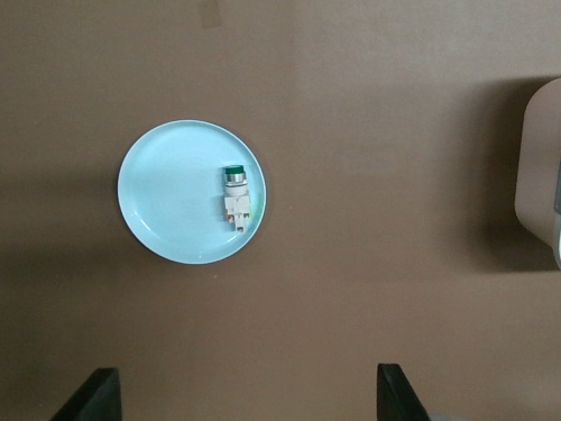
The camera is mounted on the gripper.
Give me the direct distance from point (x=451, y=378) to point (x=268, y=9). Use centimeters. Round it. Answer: 57
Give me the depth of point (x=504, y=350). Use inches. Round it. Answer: 25
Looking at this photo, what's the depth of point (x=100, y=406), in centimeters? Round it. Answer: 13
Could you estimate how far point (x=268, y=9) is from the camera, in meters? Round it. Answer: 0.50
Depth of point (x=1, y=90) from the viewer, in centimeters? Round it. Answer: 52
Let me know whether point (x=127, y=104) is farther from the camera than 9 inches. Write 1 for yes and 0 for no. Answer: 1
